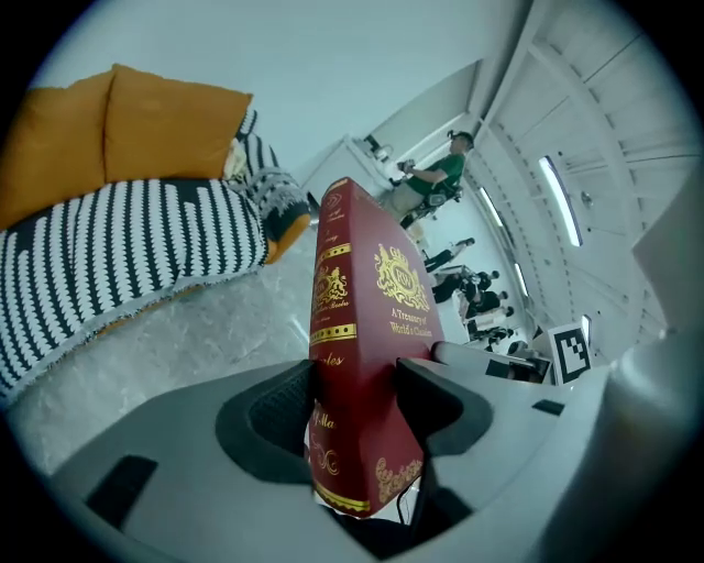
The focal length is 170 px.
Operator: distance from the point at (332,375) to the point at (427,143), in cm? Answer in JSON.
Robot: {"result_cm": 351.6}
Operator: please estimate depth for the point at (480,337)
(Unit: cm) Answer in JSON.
Robot: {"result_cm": 399.4}
Operator: How much distance separates the camera from the point at (205,261), in cm? Answer in JSON.
Robot: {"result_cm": 42.9}
Operator: How much distance lies between the point at (348,220) and the point at (205,261), point to point, in cm? Answer in JSON.
Robot: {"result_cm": 57.3}
Operator: What's the depth of the point at (348,220) in this frame, in cm? Answer in JSON.
Robot: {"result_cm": 11.1}
Operator: Range to the point at (427,143), in cm? Answer in JSON.
Robot: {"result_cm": 225.8}
